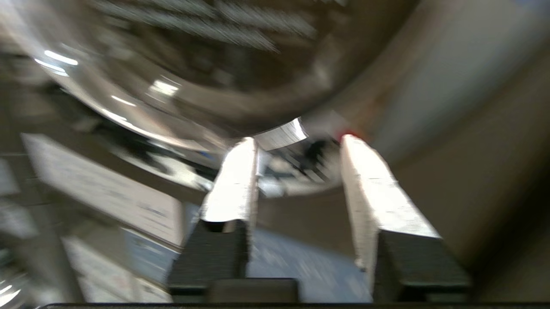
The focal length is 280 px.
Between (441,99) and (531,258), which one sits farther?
(531,258)

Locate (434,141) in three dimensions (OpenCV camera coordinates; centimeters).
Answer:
(13.1, -1.0, 23.1)

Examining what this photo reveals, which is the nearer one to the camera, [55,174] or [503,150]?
[503,150]

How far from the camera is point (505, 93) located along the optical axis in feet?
0.65

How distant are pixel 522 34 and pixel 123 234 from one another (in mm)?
548

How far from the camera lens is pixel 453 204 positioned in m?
0.25

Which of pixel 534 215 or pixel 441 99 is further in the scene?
pixel 534 215

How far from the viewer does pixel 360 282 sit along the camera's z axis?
33.6cm

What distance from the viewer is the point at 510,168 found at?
8.88 inches

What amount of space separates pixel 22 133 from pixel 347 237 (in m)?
0.52

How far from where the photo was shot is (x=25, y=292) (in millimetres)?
909

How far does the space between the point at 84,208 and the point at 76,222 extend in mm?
71

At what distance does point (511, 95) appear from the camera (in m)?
0.20

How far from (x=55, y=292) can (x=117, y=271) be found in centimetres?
46.0

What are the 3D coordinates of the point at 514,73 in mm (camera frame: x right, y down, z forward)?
(164, -55, 190)

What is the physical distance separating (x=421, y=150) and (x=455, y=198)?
0.06 metres

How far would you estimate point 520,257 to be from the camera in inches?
10.52

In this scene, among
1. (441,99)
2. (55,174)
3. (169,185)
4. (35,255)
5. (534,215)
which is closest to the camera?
(441,99)

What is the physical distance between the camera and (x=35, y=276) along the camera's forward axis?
0.80 meters

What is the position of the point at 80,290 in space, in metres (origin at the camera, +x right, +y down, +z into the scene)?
(-0.570, 0.399, 0.806)

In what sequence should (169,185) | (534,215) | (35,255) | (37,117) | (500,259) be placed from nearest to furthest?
(534,215) → (500,259) → (169,185) → (37,117) → (35,255)

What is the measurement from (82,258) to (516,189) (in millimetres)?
750

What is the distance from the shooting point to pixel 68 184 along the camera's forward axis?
462 millimetres
